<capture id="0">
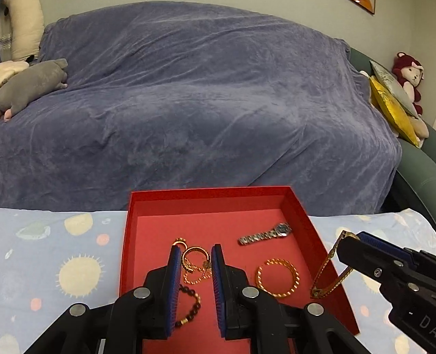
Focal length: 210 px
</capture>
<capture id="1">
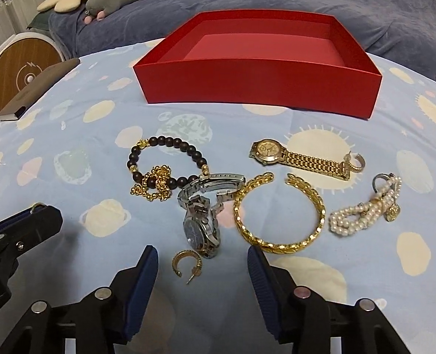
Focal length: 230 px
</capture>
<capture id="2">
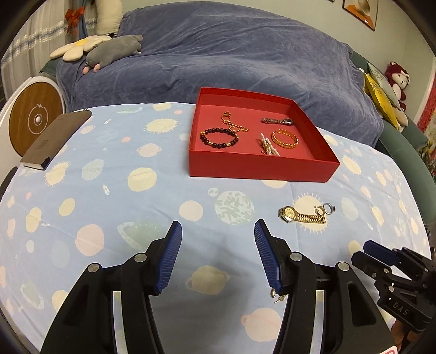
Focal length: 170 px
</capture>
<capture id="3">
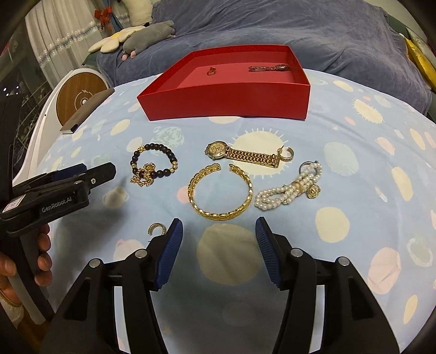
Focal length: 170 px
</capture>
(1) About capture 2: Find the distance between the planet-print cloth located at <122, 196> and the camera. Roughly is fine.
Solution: I'd estimate 0.21 meters.
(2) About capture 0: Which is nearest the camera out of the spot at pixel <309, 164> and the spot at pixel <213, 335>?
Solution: The spot at pixel <213, 335> is nearer.
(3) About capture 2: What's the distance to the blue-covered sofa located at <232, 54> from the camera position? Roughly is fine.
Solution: Estimated at 0.84 meters.
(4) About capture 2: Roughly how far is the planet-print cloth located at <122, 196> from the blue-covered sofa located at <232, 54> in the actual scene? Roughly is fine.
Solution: Somewhere around 1.07 meters.
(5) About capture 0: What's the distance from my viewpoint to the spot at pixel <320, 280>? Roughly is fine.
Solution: 0.23 meters.
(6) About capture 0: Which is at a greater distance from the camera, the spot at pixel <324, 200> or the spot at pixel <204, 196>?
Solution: The spot at pixel <324, 200>.
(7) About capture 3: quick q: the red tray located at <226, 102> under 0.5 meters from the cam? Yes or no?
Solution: yes
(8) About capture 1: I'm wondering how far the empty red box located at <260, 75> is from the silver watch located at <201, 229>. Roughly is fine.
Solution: About 0.14 meters.
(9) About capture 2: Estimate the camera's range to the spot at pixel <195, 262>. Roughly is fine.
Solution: It's about 0.17 meters away.
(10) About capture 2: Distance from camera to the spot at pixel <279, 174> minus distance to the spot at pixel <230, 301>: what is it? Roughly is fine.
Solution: My estimate is 0.10 meters.
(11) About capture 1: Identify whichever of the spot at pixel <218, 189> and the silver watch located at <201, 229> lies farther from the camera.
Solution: The spot at pixel <218, 189> is the farther one.
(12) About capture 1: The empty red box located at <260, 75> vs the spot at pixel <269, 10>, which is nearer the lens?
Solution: Should be the empty red box located at <260, 75>.
